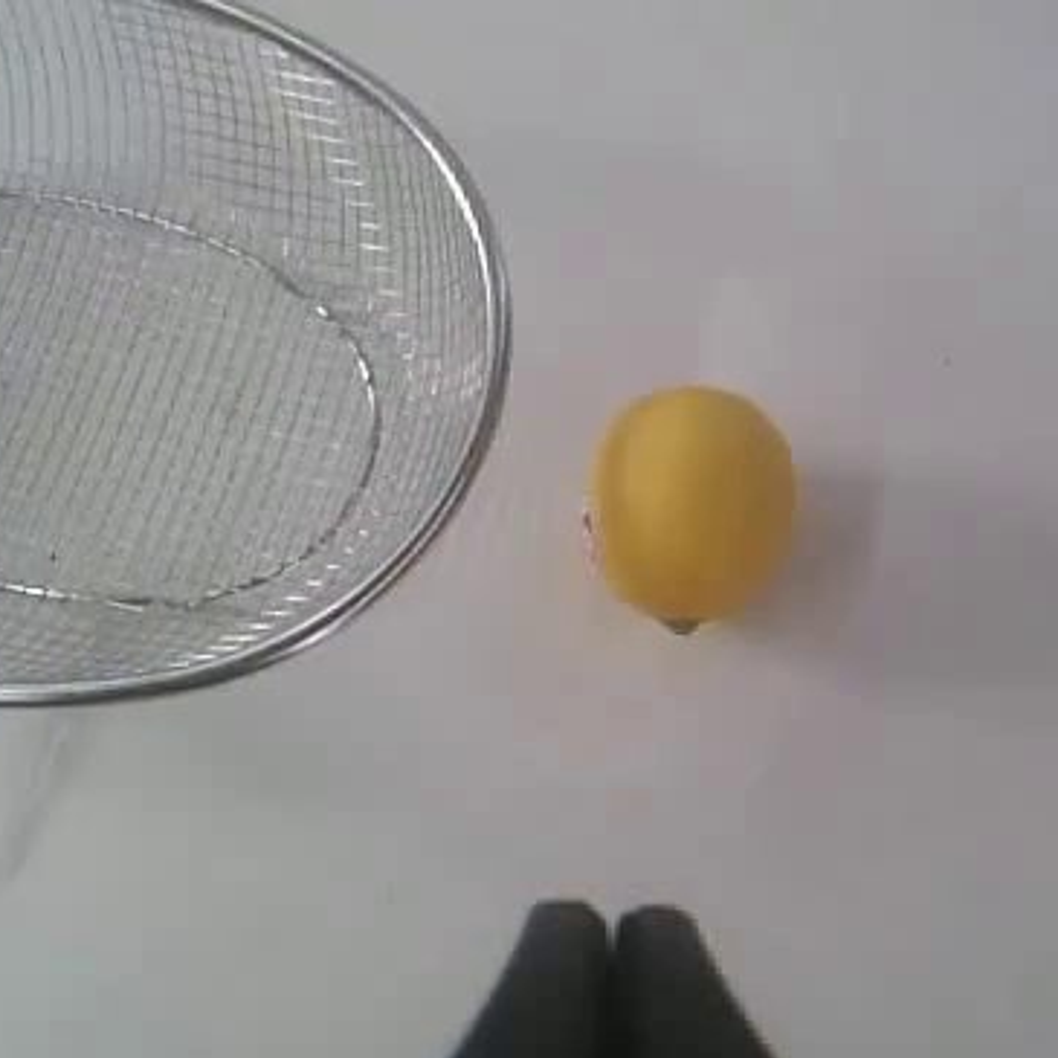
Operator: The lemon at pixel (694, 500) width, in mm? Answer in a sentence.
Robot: The lemon at pixel (694, 500) measures 56 mm across.
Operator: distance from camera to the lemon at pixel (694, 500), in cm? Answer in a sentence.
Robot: Measured from the camera, the lemon at pixel (694, 500) is 36.4 cm away.
